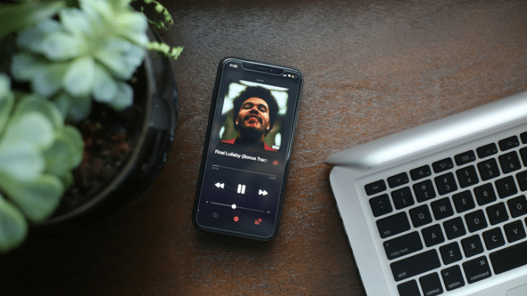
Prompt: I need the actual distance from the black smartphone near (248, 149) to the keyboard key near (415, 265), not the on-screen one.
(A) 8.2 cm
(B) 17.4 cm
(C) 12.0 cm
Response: B

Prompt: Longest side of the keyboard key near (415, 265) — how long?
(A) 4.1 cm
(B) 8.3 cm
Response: A

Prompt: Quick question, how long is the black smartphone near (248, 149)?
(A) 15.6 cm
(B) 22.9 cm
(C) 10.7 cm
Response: A

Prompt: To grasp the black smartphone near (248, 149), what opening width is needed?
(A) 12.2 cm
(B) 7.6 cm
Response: B

